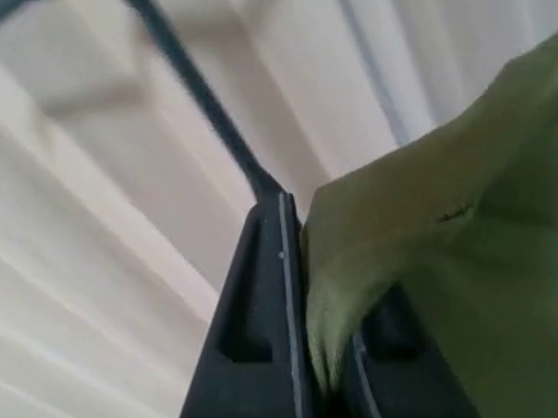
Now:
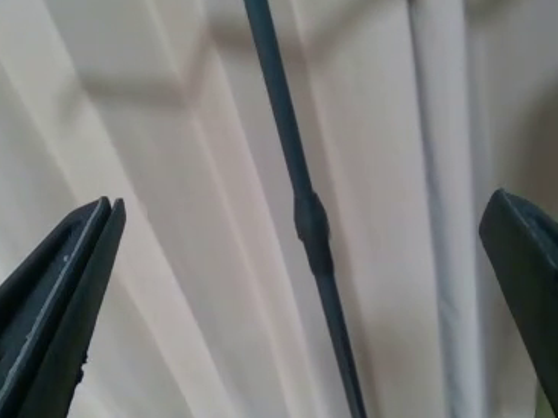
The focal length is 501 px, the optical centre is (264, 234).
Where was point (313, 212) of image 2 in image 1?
[267, 187]
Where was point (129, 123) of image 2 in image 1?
[100, 131]
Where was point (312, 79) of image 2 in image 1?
[257, 48]
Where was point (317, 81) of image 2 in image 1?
[261, 48]
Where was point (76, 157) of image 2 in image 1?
[65, 170]
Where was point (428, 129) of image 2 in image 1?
[376, 73]
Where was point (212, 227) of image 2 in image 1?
[204, 202]
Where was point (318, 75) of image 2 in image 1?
[261, 42]
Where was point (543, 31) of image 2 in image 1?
out of view
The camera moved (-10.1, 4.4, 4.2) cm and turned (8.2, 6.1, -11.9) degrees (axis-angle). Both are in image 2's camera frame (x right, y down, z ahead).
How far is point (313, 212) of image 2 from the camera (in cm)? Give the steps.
Same point in image 1: (267, 187)
Lens distortion: small
Corrected for the turn = (267, 187) rotated by (-8.2, -6.1, 11.9) degrees = (216, 254)
Parallax in x = 216 - 313 = -97 px
Pixels from centre = 216 - 264 = -48 px
Depth = (focal length * move right - pixels from centre * move ahead) / parallax = (501 * (-10.1) - (-48) * 4.2) / (-97) = (-5060.1 - (-201.6)) / (-97) = -4858.5 / (-97) = 50.1 cm
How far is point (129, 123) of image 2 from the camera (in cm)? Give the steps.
Same point in image 1: (100, 131)
Lens distortion: small
Corrected for the turn = (100, 131) rotated by (-8.2, -6.1, 11.9) degrees = (62, 164)
Parallax in x = 62 - 129 = -67 px
Pixels from centre = 62 - 264 = -202 px
Depth = (focal length * move right - pixels from centre * move ahead) / parallax = (501 * (-10.1) - (-202) * 4.2) / (-67) = (-5060.1 - (-848.4)) / (-67) = -4211.7 / (-67) = 62.9 cm
